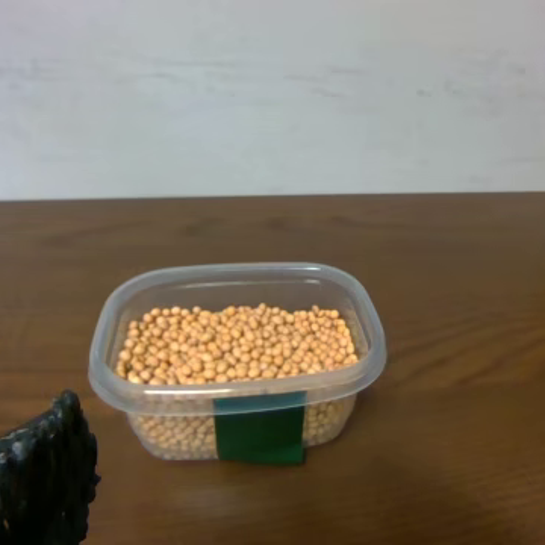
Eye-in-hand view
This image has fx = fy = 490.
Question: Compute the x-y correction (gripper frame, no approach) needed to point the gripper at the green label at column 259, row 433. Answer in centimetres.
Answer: 3.6 centimetres to the left, then 11.5 centimetres down.

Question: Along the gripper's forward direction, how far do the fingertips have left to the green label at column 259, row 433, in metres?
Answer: Approx. 0.128 metres.

